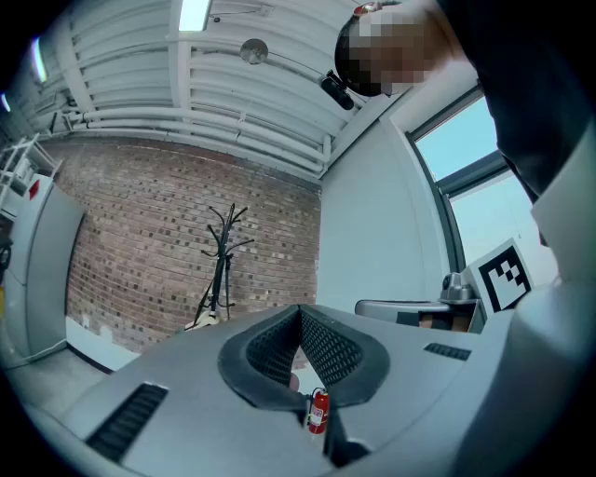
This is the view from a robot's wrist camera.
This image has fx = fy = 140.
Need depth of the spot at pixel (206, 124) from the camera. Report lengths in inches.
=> roughly 42 inches
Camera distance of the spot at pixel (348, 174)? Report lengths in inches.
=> roughly 56 inches
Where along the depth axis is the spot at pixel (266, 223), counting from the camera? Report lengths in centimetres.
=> roughly 140 centimetres
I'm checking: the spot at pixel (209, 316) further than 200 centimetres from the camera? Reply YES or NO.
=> NO
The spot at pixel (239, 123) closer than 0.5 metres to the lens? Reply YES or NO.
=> NO
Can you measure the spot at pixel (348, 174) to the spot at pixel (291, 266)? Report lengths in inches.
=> roughly 46 inches
